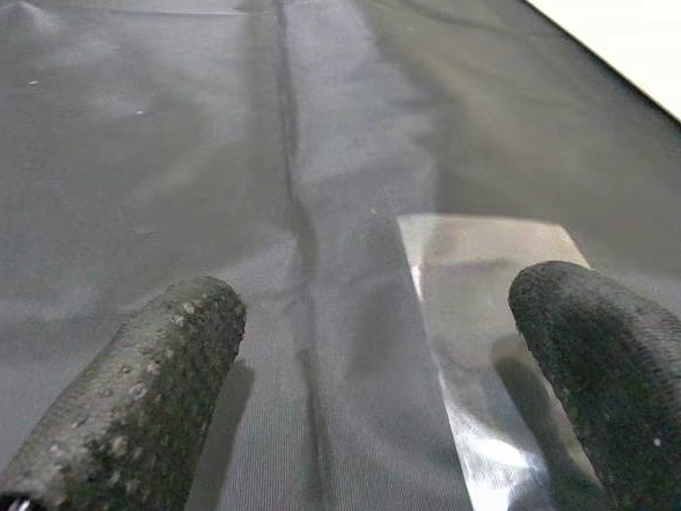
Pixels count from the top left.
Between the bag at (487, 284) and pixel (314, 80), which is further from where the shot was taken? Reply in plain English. Seen from the camera, of pixel (314, 80) and the bag at (487, 284) the further one is pixel (314, 80).
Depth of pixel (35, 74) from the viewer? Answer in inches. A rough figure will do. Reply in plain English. The camera sees pixel (35, 74) at a depth of 8 inches.
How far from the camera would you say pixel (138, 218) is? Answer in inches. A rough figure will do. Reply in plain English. The depth of pixel (138, 218) is 6 inches.
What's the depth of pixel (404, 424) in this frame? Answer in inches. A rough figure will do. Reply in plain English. In this image, the depth of pixel (404, 424) is roughly 4 inches.
